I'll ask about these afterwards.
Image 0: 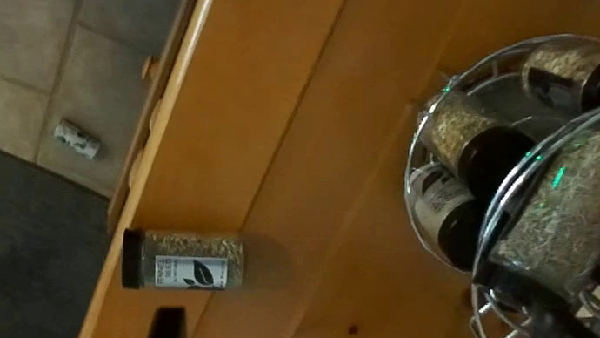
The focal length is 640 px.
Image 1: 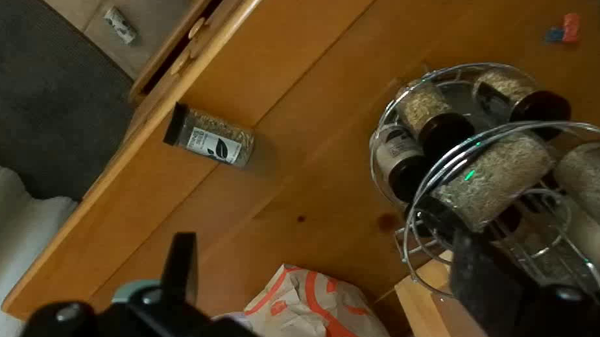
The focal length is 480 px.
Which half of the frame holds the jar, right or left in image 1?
Left

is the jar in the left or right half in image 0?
Left

